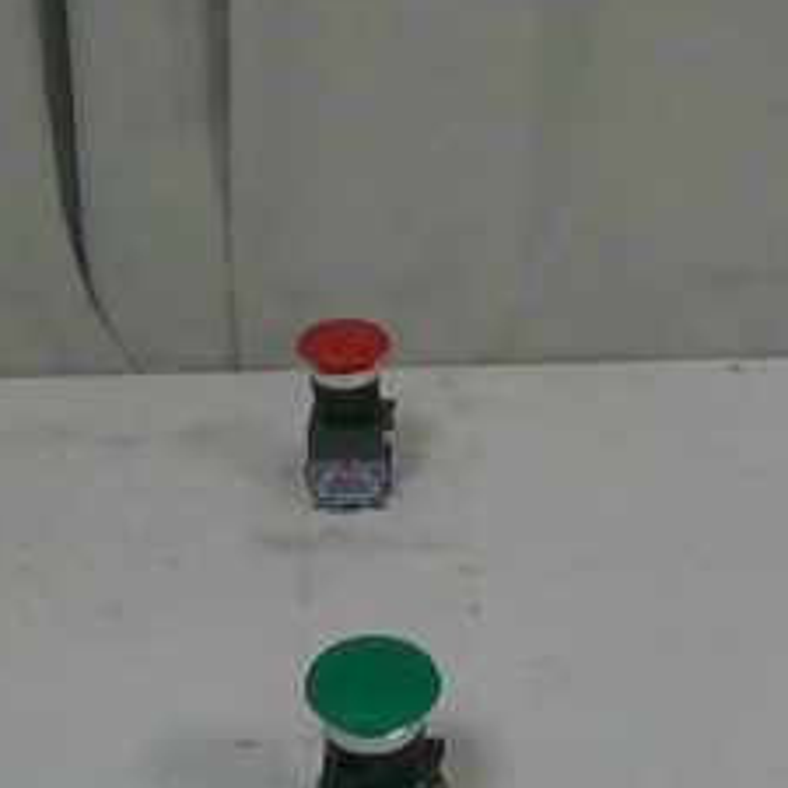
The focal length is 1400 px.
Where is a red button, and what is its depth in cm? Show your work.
Pixel: (341, 344)
Edge pixels: (299, 346), (386, 346)
Span in the image = 386 − 299 = 87 px
Physical span ≈ 3.6 cm
Distance = focal length × physical span ÷ span in the image = 1400 × 3.6 ÷ 87 = 57.9 cm
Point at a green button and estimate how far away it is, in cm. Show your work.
Pixel: (369, 684)
Edge pixels: (315, 713), (428, 657)
Span in the image = √((428 − 315)² + (713 − 657)²) = 126 px
Physical span ≈ 3.6 cm
Distance = focal length × physical span ÷ span in the image = 1400 × 3.6 ÷ 126 = 40.0 cm
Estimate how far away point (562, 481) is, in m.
0.616
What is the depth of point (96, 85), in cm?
60.6
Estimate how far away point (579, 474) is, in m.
0.621
